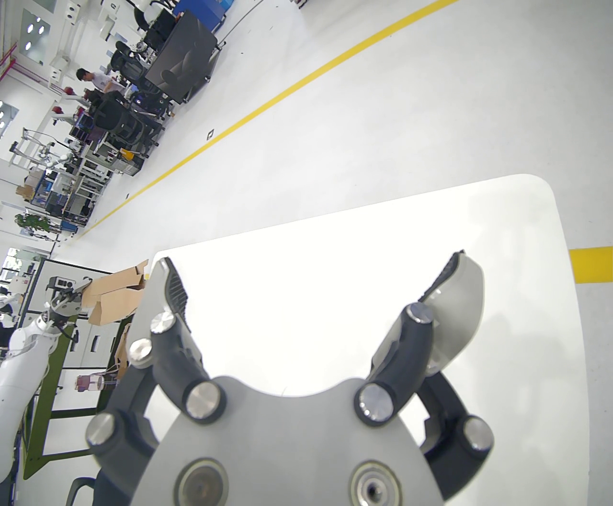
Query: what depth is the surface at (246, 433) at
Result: around 1.9in
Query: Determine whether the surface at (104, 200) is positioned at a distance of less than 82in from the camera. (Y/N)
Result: N
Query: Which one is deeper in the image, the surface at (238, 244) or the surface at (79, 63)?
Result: the surface at (79, 63)
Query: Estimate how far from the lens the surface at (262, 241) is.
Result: around 19.4in
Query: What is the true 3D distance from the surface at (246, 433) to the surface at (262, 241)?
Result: around 17.8in
